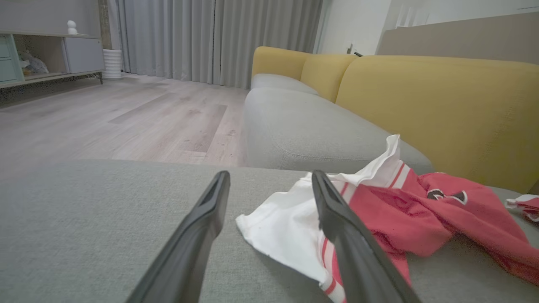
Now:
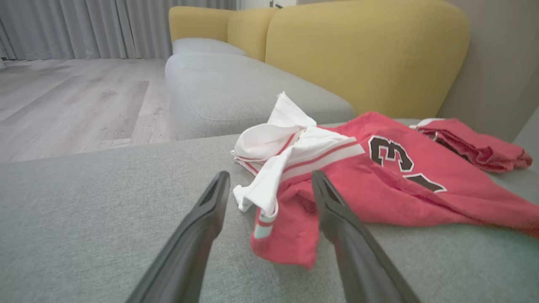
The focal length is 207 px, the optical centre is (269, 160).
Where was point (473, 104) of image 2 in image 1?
out of view
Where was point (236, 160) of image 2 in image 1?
hidden
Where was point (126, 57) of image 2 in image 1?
[211, 83]
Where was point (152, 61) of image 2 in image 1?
[231, 89]
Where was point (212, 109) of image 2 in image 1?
[292, 143]
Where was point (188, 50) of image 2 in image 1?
[267, 85]
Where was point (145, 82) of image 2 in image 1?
[224, 106]
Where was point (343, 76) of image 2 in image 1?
[423, 129]
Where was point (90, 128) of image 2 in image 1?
[176, 138]
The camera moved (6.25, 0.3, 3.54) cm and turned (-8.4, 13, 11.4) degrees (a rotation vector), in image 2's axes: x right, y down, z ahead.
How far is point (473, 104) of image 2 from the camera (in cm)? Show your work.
In image 1: out of view, so can't triangulate
Estimated depth: about 68.7 cm
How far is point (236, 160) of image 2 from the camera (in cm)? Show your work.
In image 1: hidden, so can't triangulate
Estimated depth: about 26.3 cm
